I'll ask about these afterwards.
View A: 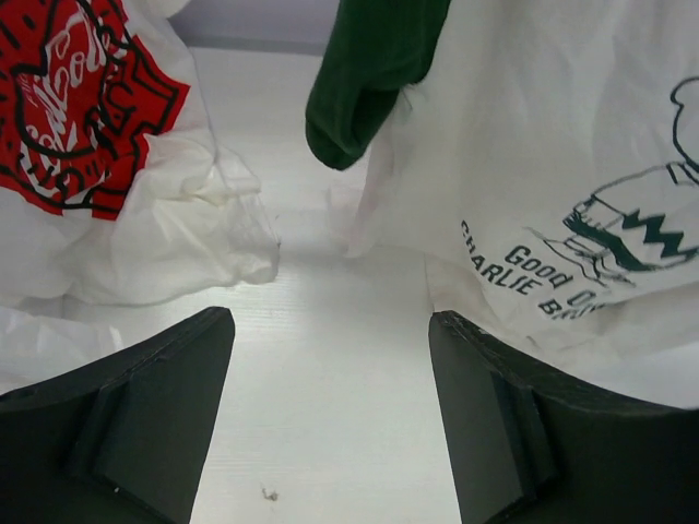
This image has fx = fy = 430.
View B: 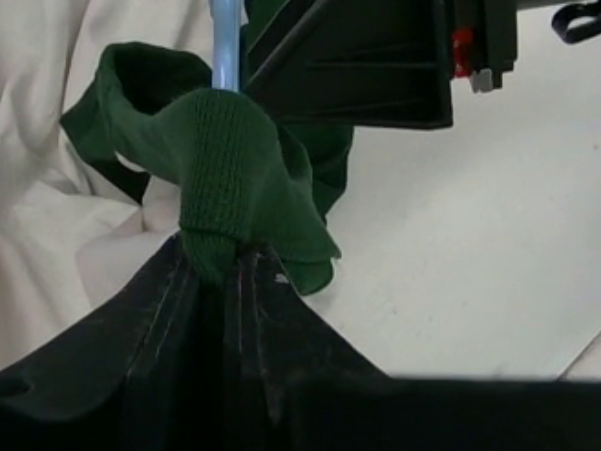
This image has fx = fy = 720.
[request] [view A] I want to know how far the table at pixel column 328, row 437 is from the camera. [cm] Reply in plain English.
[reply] By my estimate, the table at pixel column 328, row 437 is 45.8 centimeters from the camera.
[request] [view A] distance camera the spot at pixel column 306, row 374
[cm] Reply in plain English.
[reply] The distance from the camera to the spot at pixel column 306, row 374 comes out to 47.5 centimeters.
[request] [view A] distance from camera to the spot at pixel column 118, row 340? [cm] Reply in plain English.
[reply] Seen from the camera, the spot at pixel column 118, row 340 lies at a depth of 46.0 centimeters.
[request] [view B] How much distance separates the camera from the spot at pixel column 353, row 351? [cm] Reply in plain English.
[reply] In camera coordinates, the spot at pixel column 353, row 351 has a depth of 9.0 centimeters.
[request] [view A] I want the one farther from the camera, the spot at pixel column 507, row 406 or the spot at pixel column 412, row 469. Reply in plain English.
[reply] Looking at the spot at pixel column 507, row 406 and the spot at pixel column 412, row 469, the one further back is the spot at pixel column 412, row 469.
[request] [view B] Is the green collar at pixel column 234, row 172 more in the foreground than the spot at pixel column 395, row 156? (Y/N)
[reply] Y
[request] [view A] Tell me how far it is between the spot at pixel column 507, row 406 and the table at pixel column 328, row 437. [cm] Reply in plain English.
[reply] A straight line from the spot at pixel column 507, row 406 to the table at pixel column 328, row 437 would be 40.9 centimeters long.
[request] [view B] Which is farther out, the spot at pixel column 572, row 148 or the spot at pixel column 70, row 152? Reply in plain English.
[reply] Comparing the spot at pixel column 70, row 152 and the spot at pixel column 572, row 148, the more distant object is the spot at pixel column 572, row 148.
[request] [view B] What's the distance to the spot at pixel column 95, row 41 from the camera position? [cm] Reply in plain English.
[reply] The depth of the spot at pixel column 95, row 41 is 39.7 centimeters.
